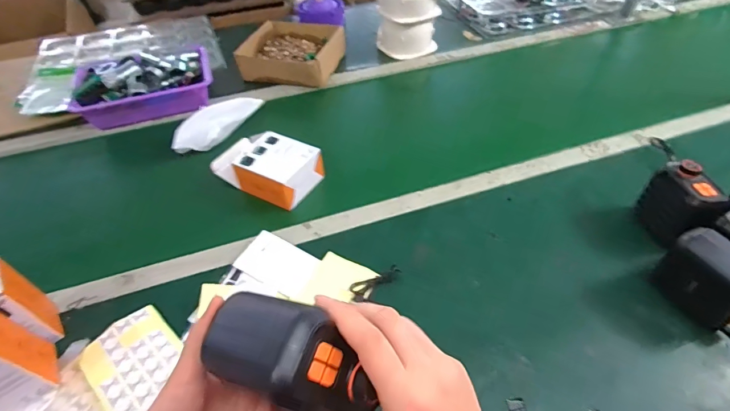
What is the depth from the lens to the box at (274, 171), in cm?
69.1
